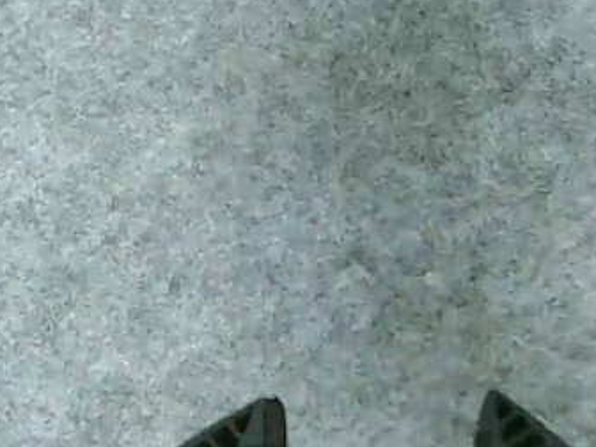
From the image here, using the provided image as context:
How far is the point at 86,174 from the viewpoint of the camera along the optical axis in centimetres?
24.6

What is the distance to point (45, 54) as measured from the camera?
0.828 feet

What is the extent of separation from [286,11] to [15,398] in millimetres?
141

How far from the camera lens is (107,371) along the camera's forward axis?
0.783 ft

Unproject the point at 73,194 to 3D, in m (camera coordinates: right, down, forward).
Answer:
(-0.067, -0.009, 0.246)

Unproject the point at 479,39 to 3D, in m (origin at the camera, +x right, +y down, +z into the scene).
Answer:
(0.052, -0.052, 0.233)

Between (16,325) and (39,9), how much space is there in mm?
96

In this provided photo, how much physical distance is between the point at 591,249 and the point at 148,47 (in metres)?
0.143

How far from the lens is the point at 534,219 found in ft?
0.737

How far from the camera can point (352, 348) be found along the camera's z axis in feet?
0.749

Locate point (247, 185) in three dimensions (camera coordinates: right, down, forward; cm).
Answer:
(-1.5, -1.1, 23.8)

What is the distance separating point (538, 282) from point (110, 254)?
12.6 cm

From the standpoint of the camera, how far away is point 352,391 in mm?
227

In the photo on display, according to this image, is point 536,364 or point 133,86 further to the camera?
point 133,86

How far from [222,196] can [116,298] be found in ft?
0.146

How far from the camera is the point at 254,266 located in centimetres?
23.5

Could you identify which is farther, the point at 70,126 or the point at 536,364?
the point at 70,126

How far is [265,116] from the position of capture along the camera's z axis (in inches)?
9.44

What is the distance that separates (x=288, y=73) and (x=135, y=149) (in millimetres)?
51

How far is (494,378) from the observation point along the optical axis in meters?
0.221
